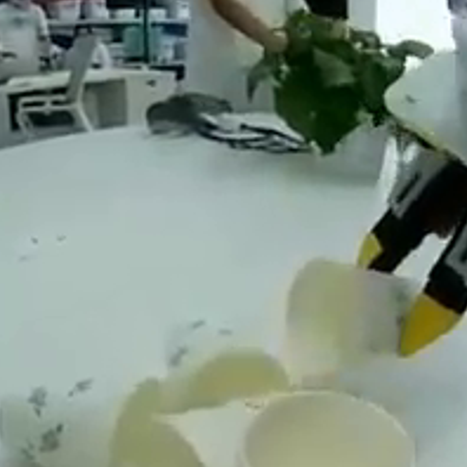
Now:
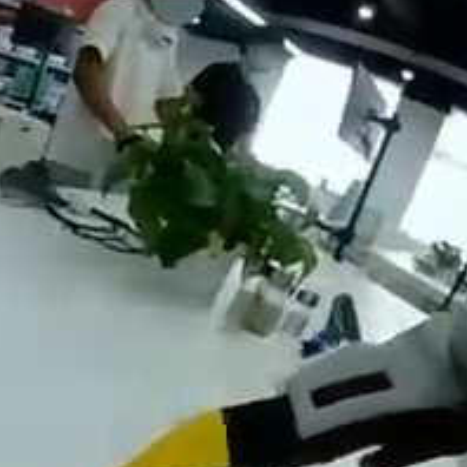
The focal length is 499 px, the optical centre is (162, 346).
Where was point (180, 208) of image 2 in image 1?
[323, 94]
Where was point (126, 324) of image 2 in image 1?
[302, 205]
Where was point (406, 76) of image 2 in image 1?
out of view
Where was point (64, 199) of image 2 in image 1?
[213, 123]
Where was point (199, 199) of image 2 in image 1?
[338, 80]
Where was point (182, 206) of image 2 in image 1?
[324, 91]
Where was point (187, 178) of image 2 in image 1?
[320, 65]
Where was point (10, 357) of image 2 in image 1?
[204, 243]
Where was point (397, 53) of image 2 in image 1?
out of view
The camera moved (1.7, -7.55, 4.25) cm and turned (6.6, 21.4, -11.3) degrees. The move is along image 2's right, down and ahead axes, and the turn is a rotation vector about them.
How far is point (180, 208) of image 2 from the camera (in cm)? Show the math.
Match in image 1: (323, 94)
Lens distortion: too large to triangulate
Depth: about 80.3 cm
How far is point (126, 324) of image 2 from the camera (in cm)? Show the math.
Match in image 1: (302, 205)
Lens distortion: too large to triangulate
Depth: about 71.2 cm
